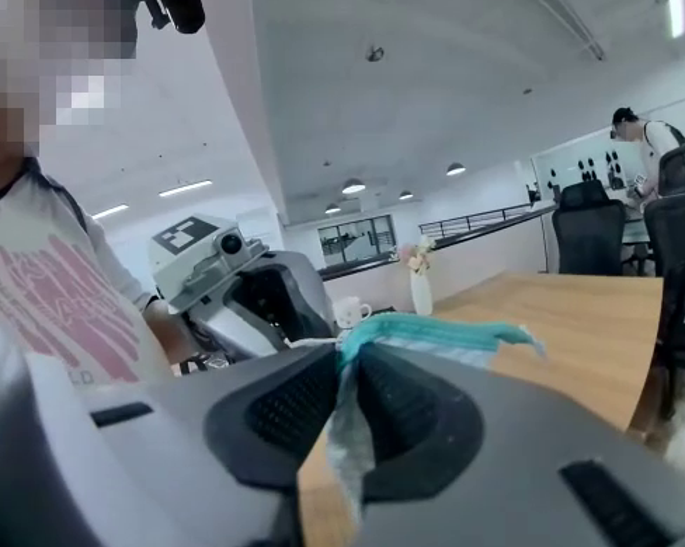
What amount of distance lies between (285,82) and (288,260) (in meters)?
3.385

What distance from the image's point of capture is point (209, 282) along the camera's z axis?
15.9 centimetres

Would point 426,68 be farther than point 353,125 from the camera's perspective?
No

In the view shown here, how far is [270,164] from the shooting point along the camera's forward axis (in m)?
2.139

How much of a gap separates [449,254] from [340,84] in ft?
10.514

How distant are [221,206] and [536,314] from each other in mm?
6134

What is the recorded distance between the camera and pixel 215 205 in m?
4.931

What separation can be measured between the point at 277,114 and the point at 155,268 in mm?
3882

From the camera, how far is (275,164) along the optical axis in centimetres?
217.7

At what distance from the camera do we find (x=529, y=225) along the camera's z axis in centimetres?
106.0

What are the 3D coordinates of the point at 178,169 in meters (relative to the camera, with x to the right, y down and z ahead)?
(-3.647, -2.151, 3.593)

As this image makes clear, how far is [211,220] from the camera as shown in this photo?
0.607 feet

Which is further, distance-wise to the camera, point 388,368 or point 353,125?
point 353,125

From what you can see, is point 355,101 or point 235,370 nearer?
point 235,370

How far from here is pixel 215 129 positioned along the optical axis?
2.880 m

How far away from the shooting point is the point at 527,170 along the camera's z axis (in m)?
4.051

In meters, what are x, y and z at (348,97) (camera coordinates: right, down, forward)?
(0.088, -2.895, 2.741)

